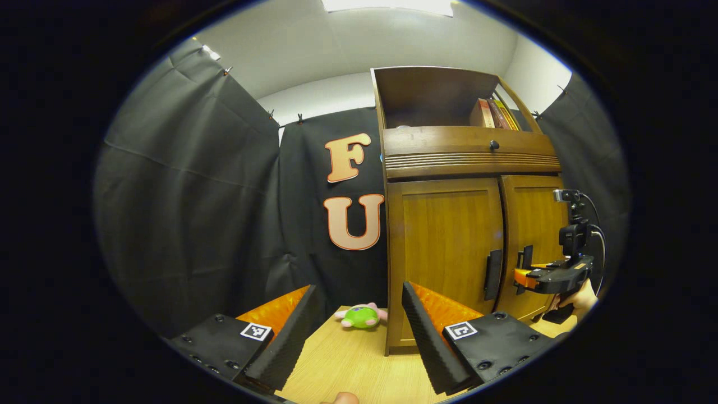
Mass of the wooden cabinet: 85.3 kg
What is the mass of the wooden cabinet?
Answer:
The wooden cabinet has a mass of 85.3 kg.
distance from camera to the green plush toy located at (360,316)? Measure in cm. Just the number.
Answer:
59.9
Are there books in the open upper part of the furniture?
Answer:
Yes, there are.
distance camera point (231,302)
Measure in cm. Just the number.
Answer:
48.3
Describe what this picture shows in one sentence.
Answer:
A fisheye view past two black and orange gripper jaws shows a wooden cabinet, a pink and green toy on a light wooden surface, and large letters on a black curtain.
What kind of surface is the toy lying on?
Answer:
It is lying on a light wooden surface.
